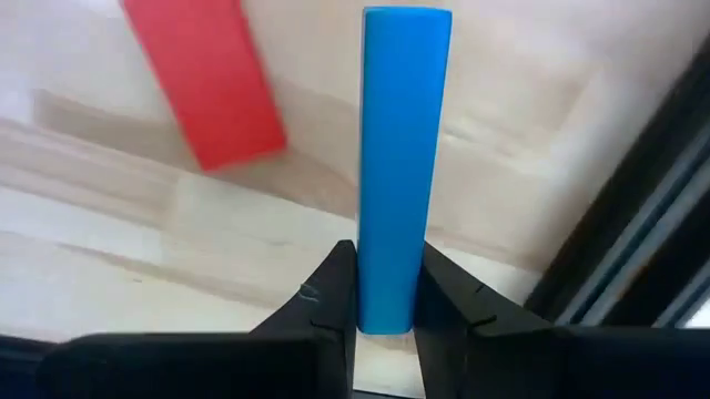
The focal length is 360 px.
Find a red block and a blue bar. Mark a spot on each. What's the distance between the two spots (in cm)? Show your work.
Red block: pixel (191, 31), depth ≈ 10.9 cm
Blue bar: pixel (407, 31), depth ≈ 6.6 cm
Gap in the image plane ≈ 6.3 cm
Depth gap = 10.9 - 6.6 = 4.3 cm
Distance = √(gap in the image plane² + depth gap²) = √(6.3² + 4.3²) = 7.6 cm
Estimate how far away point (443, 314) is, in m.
0.07
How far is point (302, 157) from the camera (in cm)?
14.3
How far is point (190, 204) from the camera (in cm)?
14.6
